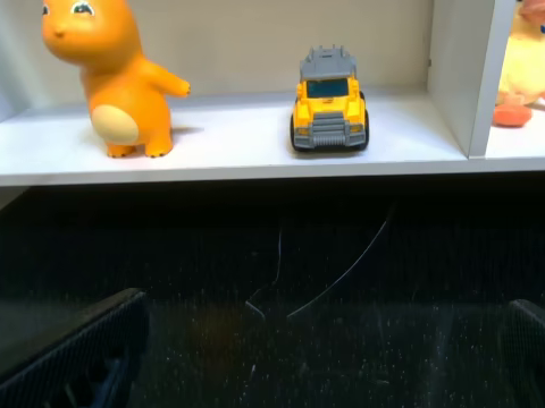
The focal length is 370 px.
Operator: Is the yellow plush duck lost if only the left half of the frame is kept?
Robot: yes
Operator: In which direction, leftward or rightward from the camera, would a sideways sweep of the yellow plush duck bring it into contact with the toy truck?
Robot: leftward
